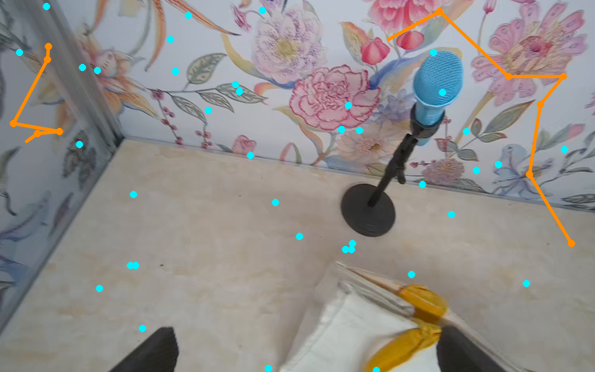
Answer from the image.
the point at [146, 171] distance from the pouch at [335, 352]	45.6 cm
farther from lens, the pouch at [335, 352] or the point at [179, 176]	The point at [179, 176]
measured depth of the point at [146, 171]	52.8 cm
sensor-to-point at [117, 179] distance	50.9 cm
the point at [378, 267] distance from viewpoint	47.2 cm
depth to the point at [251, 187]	53.6 cm
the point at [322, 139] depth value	55.0 cm
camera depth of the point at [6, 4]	36.9 cm
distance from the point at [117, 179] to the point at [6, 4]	25.7 cm
